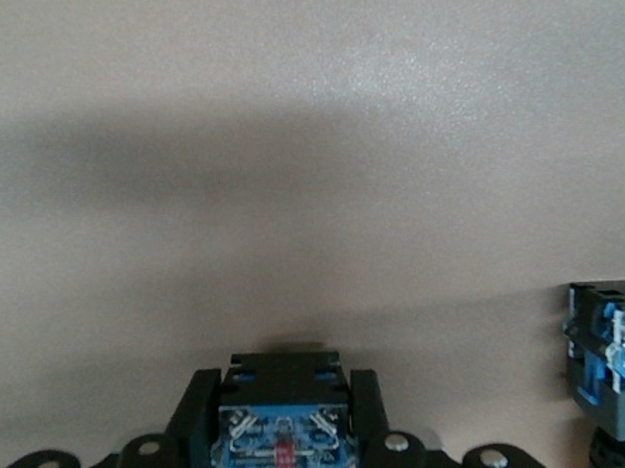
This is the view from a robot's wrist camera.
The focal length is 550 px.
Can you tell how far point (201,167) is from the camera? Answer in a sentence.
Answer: Point (201,167) sits about 0.162 metres away.
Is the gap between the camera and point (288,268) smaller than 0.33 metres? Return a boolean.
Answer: true
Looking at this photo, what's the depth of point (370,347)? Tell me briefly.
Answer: Depth: 0.174 metres.
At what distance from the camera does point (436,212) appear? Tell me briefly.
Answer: Approximately 0.166 metres.
